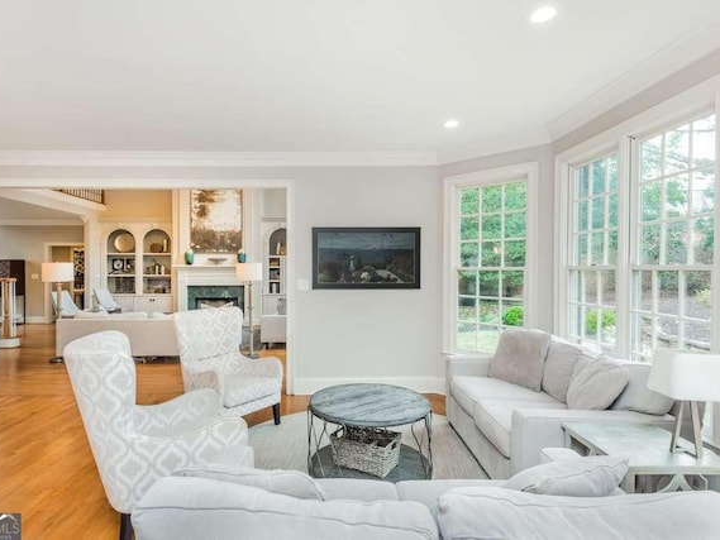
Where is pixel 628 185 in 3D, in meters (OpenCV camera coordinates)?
(1.79, -0.57, 2.63)

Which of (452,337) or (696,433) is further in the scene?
(452,337)

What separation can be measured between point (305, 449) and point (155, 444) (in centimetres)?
130

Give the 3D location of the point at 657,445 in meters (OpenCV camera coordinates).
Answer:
(1.33, 0.79, 1.78)

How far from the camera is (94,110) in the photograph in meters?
2.85

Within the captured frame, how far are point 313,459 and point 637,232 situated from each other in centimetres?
262

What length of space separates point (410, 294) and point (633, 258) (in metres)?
2.07

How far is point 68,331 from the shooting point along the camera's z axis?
17.9ft

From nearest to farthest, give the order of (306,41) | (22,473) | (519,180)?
(306,41)
(22,473)
(519,180)

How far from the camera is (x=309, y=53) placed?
84.4 inches

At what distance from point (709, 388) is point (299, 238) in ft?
11.1

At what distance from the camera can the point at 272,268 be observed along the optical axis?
340 inches

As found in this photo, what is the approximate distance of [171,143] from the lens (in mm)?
3670

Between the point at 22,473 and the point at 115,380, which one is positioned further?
the point at 22,473

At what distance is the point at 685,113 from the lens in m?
2.26

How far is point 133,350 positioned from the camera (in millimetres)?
5589

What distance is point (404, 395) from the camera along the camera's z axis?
8.59ft

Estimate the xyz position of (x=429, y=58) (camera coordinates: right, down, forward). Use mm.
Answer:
(401, -1231, 2246)

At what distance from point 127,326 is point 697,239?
635 cm

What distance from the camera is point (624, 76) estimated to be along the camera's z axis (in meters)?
2.51

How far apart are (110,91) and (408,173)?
277 centimetres

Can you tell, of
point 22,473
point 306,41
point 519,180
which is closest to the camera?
point 306,41

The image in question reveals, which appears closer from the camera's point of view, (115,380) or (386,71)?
(115,380)
